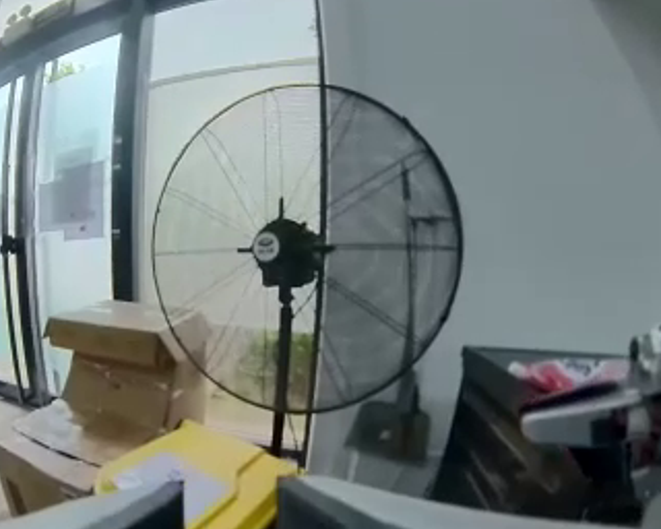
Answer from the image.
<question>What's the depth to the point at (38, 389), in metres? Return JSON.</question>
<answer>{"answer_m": 1.234}</answer>
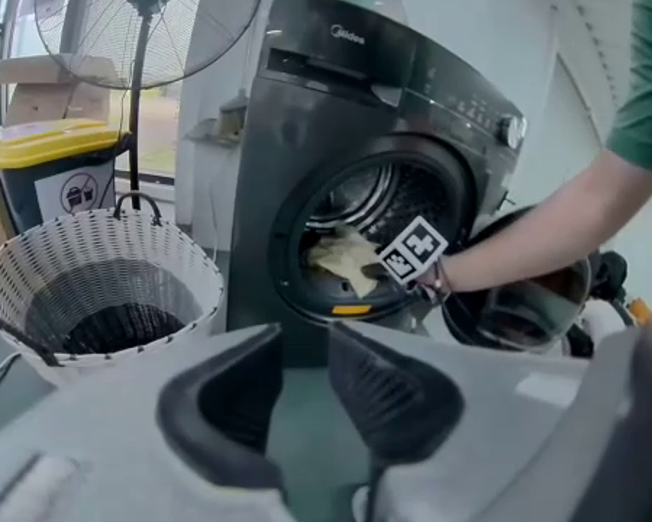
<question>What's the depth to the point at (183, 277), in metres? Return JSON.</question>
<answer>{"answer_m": 0.430}</answer>
